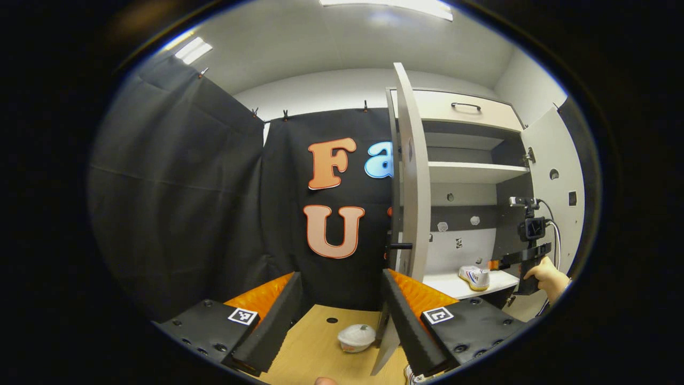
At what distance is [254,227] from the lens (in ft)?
2.946

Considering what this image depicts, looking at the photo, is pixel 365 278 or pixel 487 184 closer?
pixel 487 184

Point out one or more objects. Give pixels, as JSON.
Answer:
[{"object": "wooden floor", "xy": [315, 347]}]

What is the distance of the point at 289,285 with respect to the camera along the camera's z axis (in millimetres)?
116

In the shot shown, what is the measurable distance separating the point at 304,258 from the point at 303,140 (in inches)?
32.30

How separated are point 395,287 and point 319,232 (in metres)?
0.845

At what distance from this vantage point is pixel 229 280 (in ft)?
2.010

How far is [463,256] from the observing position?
55.8cm

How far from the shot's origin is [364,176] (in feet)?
2.944

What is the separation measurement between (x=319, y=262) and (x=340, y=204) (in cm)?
40.4

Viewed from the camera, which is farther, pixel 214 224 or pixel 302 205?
pixel 302 205

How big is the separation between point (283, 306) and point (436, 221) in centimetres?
66.9

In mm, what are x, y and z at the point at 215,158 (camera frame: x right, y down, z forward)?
(-621, -207, 665)

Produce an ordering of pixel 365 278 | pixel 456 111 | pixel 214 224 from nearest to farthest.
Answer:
pixel 456 111, pixel 214 224, pixel 365 278

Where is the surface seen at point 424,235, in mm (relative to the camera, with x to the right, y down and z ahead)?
(106, 59, 194)

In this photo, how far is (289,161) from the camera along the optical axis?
1.020 metres

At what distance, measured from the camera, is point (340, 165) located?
939mm

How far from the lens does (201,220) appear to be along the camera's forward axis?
54.7cm
